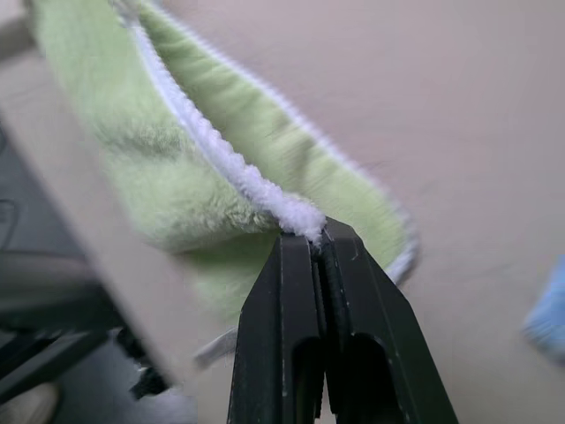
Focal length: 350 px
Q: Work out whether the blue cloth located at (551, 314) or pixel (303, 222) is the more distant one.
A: blue cloth located at (551, 314)
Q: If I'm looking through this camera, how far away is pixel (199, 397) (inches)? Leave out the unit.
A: 6.6
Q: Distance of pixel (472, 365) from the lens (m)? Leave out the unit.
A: 0.164
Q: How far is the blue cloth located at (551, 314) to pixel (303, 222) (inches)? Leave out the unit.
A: 5.9
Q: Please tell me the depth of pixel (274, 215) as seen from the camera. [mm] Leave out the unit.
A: 92
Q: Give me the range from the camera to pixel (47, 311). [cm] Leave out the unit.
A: 44.3
